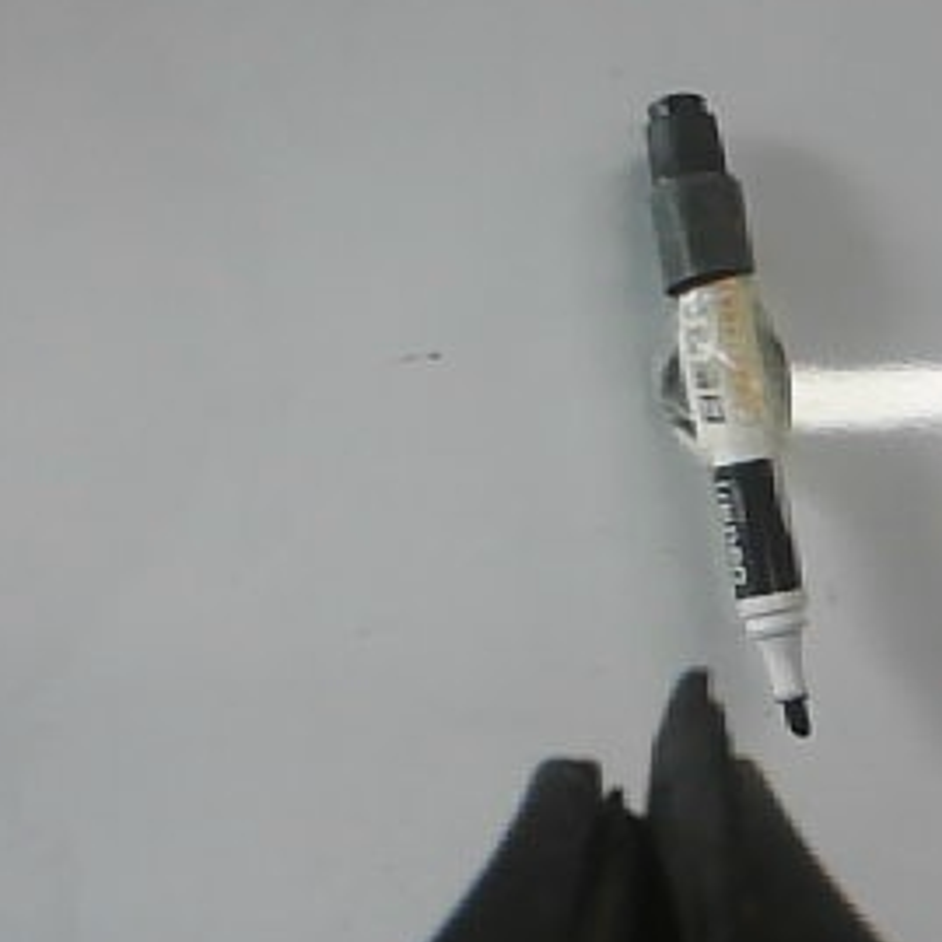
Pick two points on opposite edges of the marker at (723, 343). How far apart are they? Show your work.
Physical size ≈ 13.6 cm
Edges: (669, 95), (808, 724)
Size in pixels = sqrt((808 - 669)^2 + (724 - 95)^2) = 644 px
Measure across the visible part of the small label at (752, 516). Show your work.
Physical size ≈ 2.8 cm
Edges: (741, 463), (769, 593)
Size in pixels = sqrt((769 - 741)^2 + (593 - 463)^2) = 133 px
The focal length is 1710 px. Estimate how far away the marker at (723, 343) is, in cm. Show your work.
Distance from the camera = focal length * physical size / size in pixels = 1710 * 13.6 / 644 = 36.1 cm
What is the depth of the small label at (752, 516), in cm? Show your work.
Distance from the camera = focal length * physical size / size in pixels = 1710 * 2.8 / 133 = 36.0 cm
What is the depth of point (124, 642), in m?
0.378
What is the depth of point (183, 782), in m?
0.378
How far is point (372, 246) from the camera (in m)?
0.382
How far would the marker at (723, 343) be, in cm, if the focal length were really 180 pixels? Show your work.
Distance from the camera = focal length * physical size / size in pixels = 180 * 13.6 / 644 = 3.8 cm
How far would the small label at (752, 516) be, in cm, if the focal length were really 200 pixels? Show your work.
Distance from the camera = focal length * physical size / size in pixels = 200 * 2.8 / 133 = 4.2 cm
